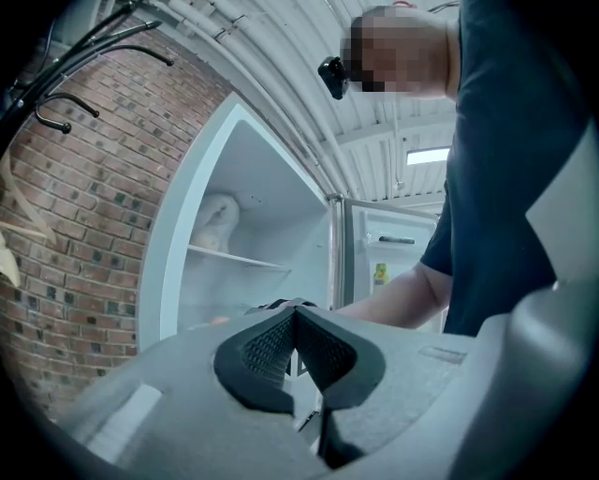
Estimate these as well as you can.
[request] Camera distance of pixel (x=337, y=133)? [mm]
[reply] 1566 mm
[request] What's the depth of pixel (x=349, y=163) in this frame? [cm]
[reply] 205.9 cm
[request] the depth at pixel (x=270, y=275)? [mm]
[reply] 591 mm
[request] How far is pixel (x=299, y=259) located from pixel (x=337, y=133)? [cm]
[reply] 184.6 cm
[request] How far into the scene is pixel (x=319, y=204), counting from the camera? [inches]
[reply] 19.5 in
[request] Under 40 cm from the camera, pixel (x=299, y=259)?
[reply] no
